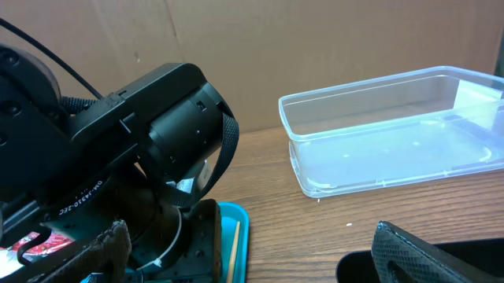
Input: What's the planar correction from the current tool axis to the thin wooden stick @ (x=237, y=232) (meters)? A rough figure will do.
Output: left by 0.02, down by 0.18
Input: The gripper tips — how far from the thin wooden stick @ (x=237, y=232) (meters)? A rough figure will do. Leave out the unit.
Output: 0.26
